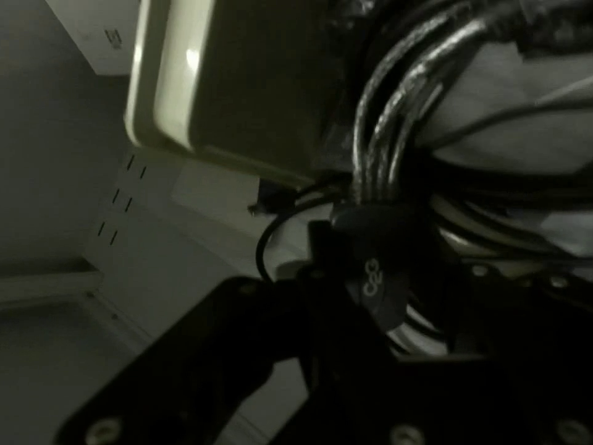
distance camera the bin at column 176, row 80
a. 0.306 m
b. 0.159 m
b
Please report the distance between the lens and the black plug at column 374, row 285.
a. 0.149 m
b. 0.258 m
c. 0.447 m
a
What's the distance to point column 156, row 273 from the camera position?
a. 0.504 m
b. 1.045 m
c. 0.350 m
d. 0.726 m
a
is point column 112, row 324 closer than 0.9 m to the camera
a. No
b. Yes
b
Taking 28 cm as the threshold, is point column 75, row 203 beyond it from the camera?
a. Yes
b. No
a
